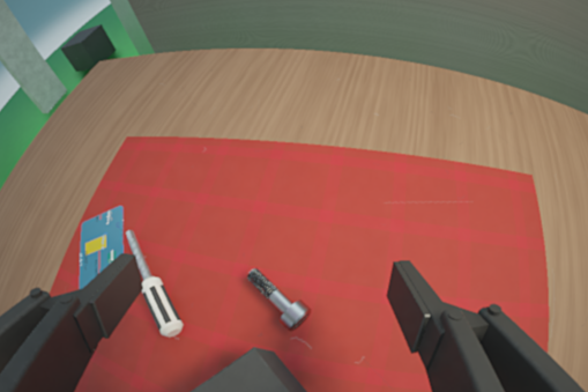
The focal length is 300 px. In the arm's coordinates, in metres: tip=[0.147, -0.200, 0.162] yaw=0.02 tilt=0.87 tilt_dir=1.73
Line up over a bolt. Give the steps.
Bolt: pixel (280, 301)
Where the gripper would land if lowered straight down: (287, 310)
Offset right in the picture ≈ -0.005 m
Offset up in the picture ≈ 0.006 m
Picture right, in the arm's axes = (cos(yaw), sin(yaw)) = (cos(0.02), sin(0.02)) = (1.000, 0.020)
Picture up, in the arm's axes = (-sin(yaw), cos(yaw)) = (-0.020, 1.000)
Move = offset right · picture right + offset up · picture up = -0.005 · (1.000, 0.020) + 0.006 · (-0.020, 1.000) = (-0.005, 0.006) m
Target = tip + move = (0.147, -0.200) + (-0.005, 0.006) = (0.142, -0.194) m
Length of the move = √((-0.005)² + 0.006²) = 0.008 m
Already lined up (within 0.02 m)? 0.008 < 0.02, so yes
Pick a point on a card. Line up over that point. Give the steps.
Card: pixel (100, 243)
Where the gripper would land if lowered straight down: (287, 310)
Offset right in the picture ≈ -0.176 m
Offset up in the picture ≈ 0.054 m
Picture right, in the arm's axes = (cos(yaw), sin(yaw)) = (cos(0.02), sin(0.02)) = (1.000, 0.020)
Picture up, in the arm's axes = (-sin(yaw), cos(yaw)) = (-0.020, 1.000)
Move = offset right · picture right + offset up · picture up = -0.176 · (1.000, 0.020) + 0.054 · (-0.020, 1.000) = (-0.177, 0.050) m
Target = tip + move = (0.147, -0.200) + (-0.177, 0.050) = (-0.030, -0.150) m
Length of the move = √((-0.177)² + 0.050²) = 0.184 m
Already lined up (within 0.02 m)? 0.184 ≥ 0.02, so no
